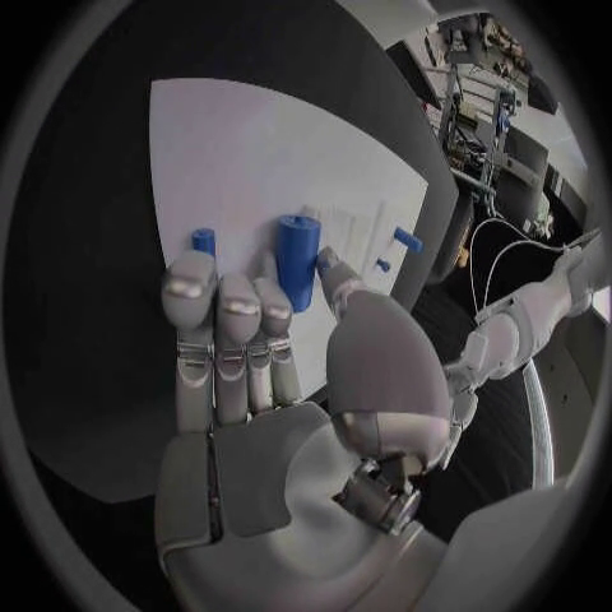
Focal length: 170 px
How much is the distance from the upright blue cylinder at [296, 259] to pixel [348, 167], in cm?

9.1

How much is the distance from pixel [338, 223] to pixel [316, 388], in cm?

28.9

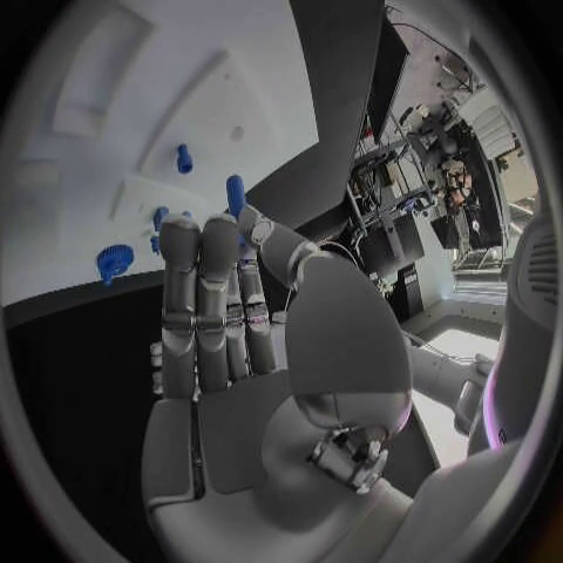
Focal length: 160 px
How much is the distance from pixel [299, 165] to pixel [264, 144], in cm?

9.6

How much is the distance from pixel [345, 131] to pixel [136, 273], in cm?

45.4

